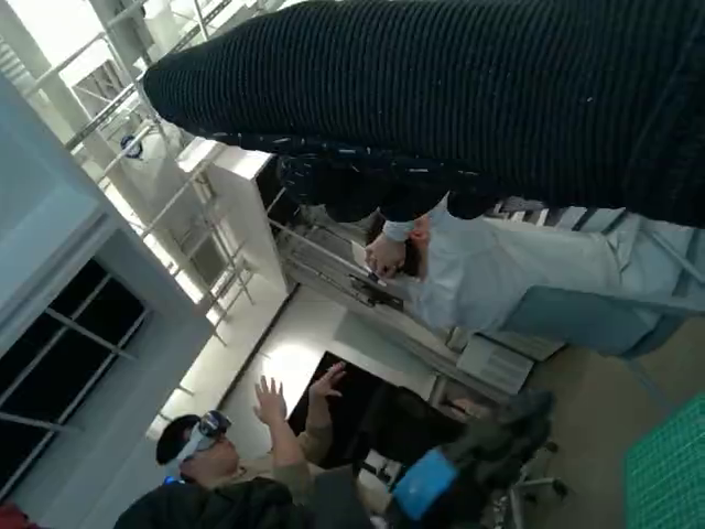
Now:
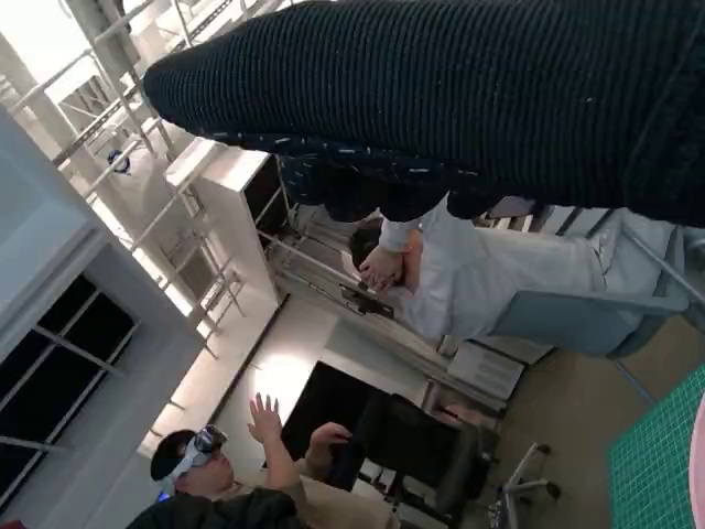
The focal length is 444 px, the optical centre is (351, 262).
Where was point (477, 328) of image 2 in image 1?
[487, 321]
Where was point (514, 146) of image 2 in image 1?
on the gripper
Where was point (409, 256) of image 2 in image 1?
[420, 248]
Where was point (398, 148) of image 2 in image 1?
on the gripper
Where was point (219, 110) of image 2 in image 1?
on the gripper
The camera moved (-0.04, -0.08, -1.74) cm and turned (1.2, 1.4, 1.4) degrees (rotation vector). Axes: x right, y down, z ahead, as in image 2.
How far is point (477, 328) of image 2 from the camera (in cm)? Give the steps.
In image 1: (487, 321)
Lens distortion: small
Without the rotation = (487, 321) rotated by (-1.2, -1.4, -1.4) degrees = (477, 327)
Parallax in y = 327 - 328 = -1 px, too small to triangulate
Depth by eye: about 120.0 cm
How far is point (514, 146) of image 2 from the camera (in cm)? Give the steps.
In image 1: it moves with the camera, so can't triangulate
Depth by eye: about 6.3 cm
